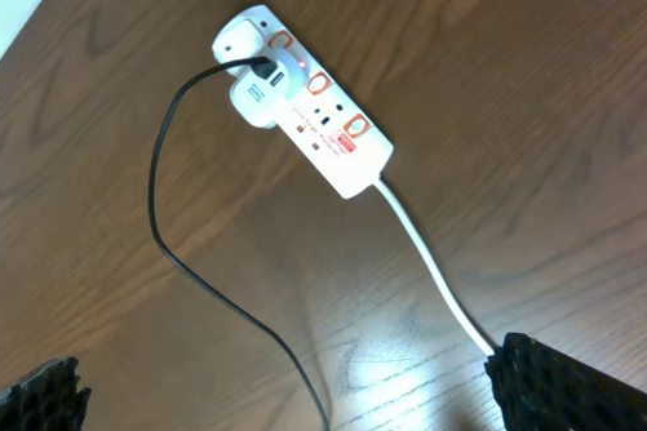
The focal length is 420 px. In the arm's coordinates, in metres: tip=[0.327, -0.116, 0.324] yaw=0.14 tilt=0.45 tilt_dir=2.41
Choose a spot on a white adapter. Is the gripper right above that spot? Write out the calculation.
White adapter: at (288, 94)
Where the gripper would land: (373, 237)
Gap right in the picture ≈ -0.073 m
Gap up in the picture ≈ 0.129 m
Picture right, in the arm's axes = (cos(yaw), sin(yaw)) = (cos(0.14), sin(0.14)) = (0.990, 0.140)
Picture up, in the arm's axes = (-sin(yaw), cos(yaw)) = (-0.140, 0.990)
Move = gap right × picture right + gap up × picture up = -0.073 × (0.990, 0.140) + 0.129 × (-0.140, 0.990) = (-0.090, 0.117) m
New position = tip + move = (0.327, -0.116) + (-0.090, 0.117) = (0.237, 0.001) m
Distance to move = √((-0.090)² + 0.117²) = 0.148 m
Lined up (within 0.02 m)? 0.148 ≥ 0.02, so no
